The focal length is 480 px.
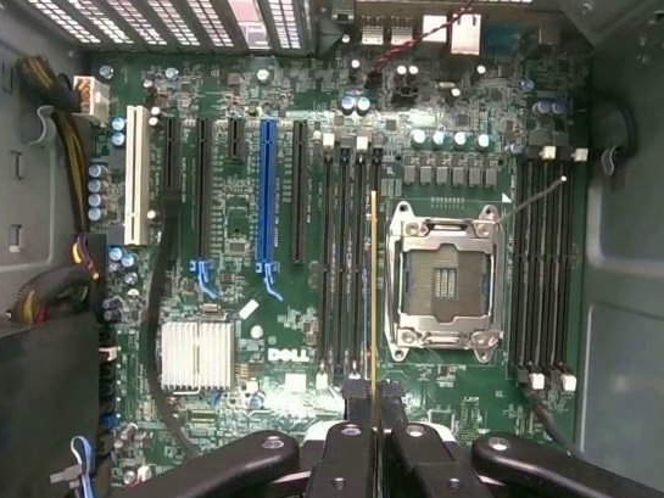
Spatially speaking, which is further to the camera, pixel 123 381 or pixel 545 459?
pixel 123 381

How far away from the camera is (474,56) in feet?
0.927

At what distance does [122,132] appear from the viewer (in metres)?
0.305

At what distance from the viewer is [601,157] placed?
300 millimetres

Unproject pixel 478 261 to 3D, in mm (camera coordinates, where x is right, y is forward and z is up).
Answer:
(95, 308, -8)

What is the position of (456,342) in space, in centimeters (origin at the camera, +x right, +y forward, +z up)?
(8.0, 30.7, -6.0)

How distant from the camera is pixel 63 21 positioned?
266 millimetres

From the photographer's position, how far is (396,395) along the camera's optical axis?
0.486 feet

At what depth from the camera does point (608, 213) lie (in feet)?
0.964

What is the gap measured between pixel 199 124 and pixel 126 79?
0.194 feet

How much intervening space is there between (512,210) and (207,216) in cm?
19.6

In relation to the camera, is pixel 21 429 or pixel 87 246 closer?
pixel 21 429

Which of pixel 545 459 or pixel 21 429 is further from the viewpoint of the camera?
pixel 21 429

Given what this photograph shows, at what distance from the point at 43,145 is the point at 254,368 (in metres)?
0.182

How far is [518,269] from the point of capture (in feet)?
1.008

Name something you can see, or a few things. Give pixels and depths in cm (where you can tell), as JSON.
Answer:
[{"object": "ram", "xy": [373, 280]}, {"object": "socket", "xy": [442, 275], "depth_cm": 30.8}]

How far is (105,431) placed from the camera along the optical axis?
1.017ft

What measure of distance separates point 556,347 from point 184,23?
29.9 centimetres
